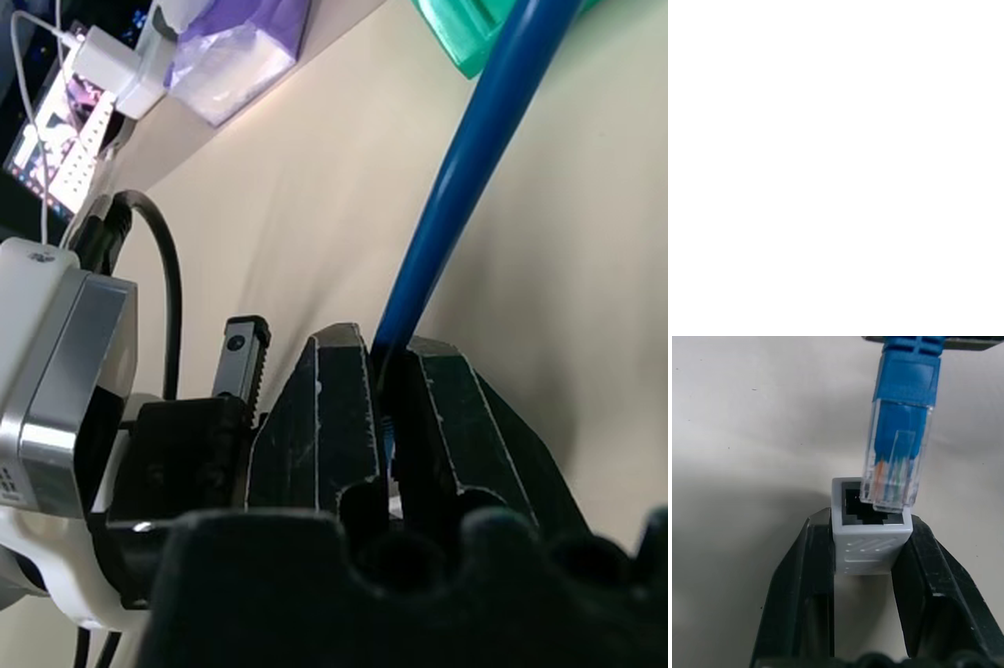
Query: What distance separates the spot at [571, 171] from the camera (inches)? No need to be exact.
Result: around 7 in
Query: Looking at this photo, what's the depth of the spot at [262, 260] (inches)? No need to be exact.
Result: around 13 in
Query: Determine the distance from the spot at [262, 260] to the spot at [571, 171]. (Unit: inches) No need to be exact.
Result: around 7 in
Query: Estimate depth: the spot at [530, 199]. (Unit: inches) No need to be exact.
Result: around 8 in
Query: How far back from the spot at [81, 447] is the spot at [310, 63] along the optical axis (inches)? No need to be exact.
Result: around 10 in
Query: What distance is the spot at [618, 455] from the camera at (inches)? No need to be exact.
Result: around 6 in
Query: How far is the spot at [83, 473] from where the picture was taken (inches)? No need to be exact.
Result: around 5 in
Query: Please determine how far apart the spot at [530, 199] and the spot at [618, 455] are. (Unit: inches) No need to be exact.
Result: around 3 in
